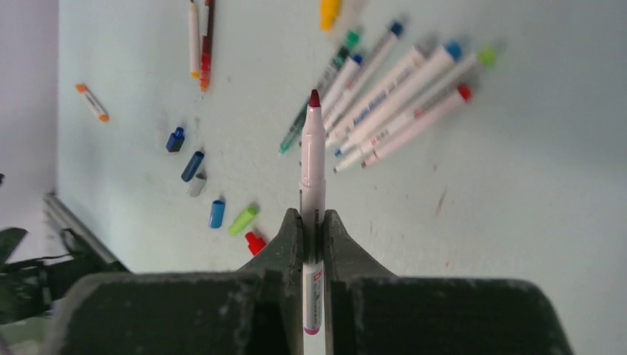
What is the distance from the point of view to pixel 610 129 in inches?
6.27

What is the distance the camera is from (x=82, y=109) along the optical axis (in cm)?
57.8

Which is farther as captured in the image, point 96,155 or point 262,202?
point 96,155

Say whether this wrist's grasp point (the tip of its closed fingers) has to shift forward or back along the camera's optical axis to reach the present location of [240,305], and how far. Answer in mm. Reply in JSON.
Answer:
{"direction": "back", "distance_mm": 110}

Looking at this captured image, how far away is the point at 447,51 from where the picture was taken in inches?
7.61

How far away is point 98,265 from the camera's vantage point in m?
0.555

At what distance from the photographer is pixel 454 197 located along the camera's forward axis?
0.206 metres

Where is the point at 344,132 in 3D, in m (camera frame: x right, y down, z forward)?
(0.021, -0.035, 0.244)

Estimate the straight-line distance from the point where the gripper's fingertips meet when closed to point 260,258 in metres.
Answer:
0.061

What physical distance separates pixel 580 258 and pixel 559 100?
0.086m

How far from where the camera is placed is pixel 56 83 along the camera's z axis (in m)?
0.697

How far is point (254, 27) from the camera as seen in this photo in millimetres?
302

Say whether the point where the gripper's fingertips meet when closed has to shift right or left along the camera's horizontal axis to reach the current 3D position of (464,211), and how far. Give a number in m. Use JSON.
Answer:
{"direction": "right", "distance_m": 0.096}

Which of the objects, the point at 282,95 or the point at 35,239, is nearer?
the point at 282,95

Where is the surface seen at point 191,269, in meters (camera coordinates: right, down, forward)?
(-0.158, 0.116, 0.400)

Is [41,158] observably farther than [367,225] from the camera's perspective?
Yes

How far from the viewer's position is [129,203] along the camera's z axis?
19.23 inches

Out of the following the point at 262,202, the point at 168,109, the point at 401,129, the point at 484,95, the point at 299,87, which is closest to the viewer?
the point at 484,95

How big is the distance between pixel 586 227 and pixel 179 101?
0.399 metres

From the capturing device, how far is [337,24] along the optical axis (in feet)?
0.814

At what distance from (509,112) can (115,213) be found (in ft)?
1.866

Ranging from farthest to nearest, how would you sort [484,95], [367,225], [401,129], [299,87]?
[299,87] > [367,225] > [401,129] > [484,95]

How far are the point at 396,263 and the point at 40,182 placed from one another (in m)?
0.866

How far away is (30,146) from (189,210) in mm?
584

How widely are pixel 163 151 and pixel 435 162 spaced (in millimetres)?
348

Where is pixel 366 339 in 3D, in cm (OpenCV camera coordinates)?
(0.5, 1.7, 3.3)

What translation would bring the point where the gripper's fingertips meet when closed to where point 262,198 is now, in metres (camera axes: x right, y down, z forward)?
(-0.051, 0.002, 0.163)
